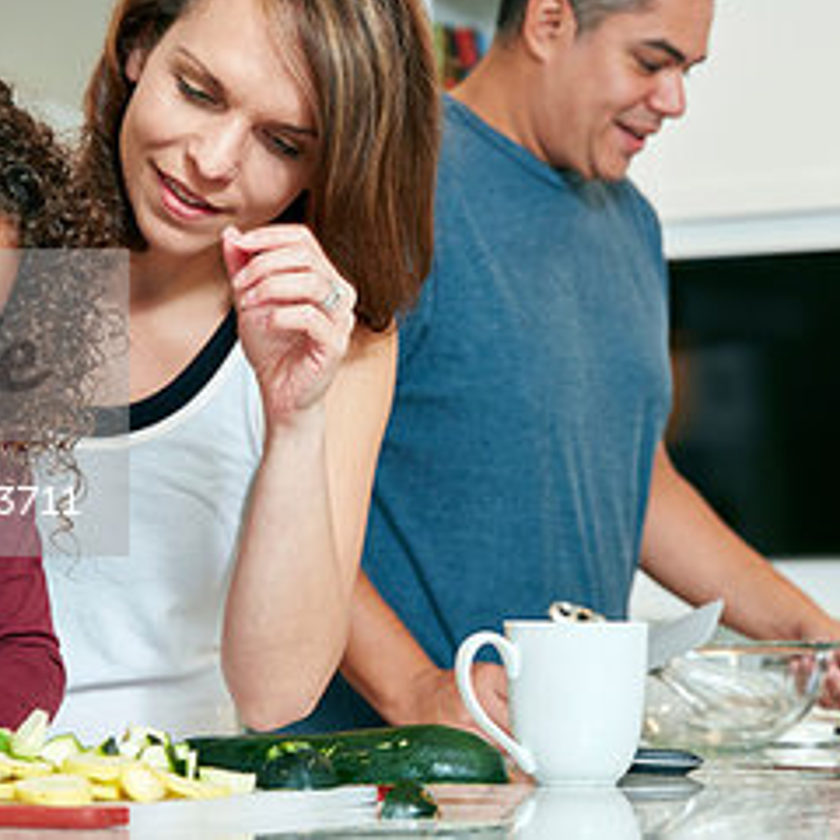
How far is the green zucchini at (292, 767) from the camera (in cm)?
85.8
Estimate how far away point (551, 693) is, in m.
0.955
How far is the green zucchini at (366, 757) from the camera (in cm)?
92.2
